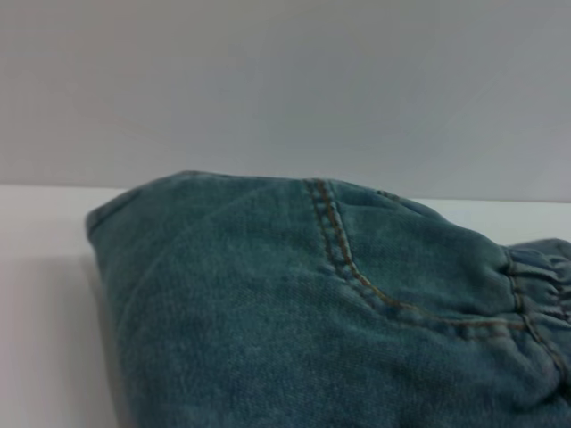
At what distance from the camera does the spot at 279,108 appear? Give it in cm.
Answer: Looks like 33.4 cm.
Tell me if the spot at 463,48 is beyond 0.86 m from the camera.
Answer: no
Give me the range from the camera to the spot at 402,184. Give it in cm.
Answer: The depth is 41.1 cm.
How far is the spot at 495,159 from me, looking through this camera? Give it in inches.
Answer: 17.3 in from the camera.
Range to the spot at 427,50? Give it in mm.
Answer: The depth is 356 mm.
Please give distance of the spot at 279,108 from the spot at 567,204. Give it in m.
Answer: About 0.311 m.
